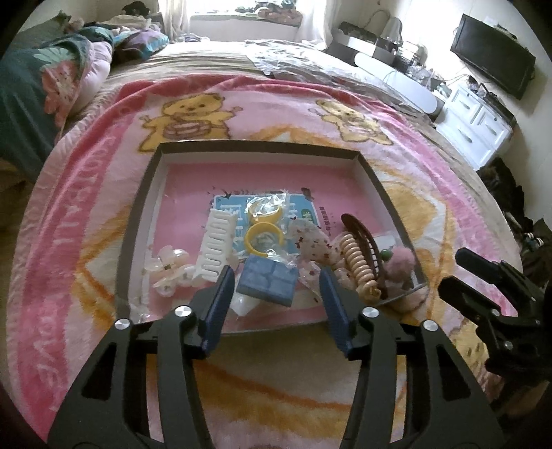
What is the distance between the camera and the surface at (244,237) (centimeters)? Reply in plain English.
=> The estimated depth of the surface at (244,237) from the camera is 22 cm.
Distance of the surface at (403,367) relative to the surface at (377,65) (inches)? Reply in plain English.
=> The vector from the surface at (377,65) to the surface at (403,367) has a length of 89 in.
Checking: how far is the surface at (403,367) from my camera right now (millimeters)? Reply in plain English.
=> The camera is separated from the surface at (403,367) by 158 mm.
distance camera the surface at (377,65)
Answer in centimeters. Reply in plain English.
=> The distance from the camera to the surface at (377,65) is 147 cm.
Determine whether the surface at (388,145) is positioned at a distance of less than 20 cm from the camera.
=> No.
